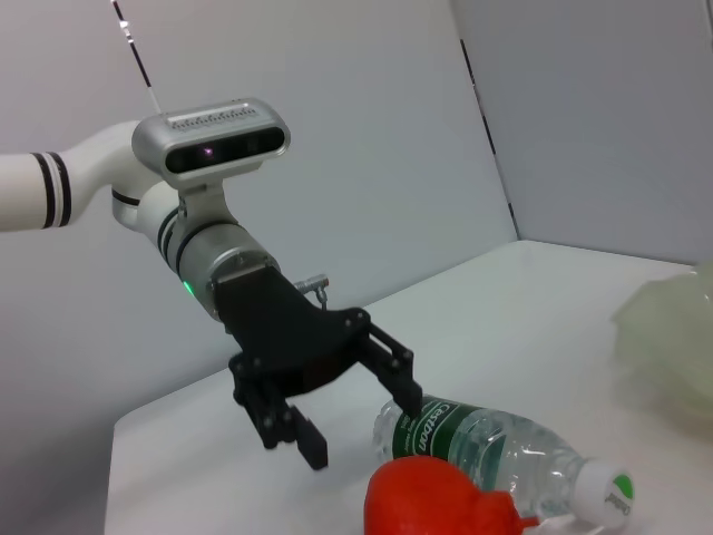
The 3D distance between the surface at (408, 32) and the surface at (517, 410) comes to 54.5cm.
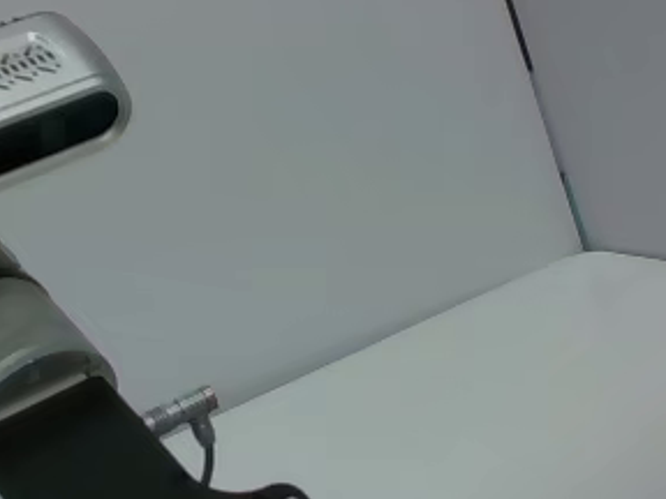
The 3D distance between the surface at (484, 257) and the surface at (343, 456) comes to 24.8cm.
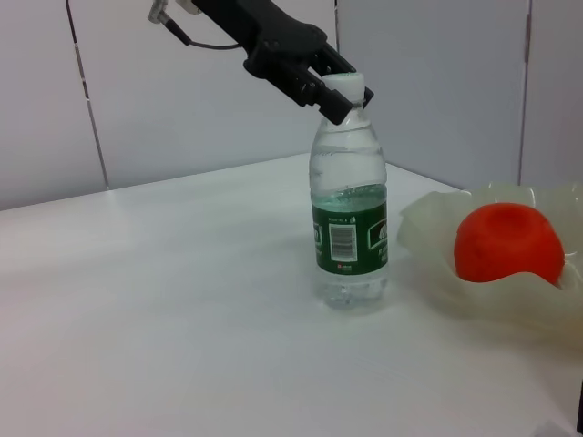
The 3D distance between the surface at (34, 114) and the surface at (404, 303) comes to 59.8cm.
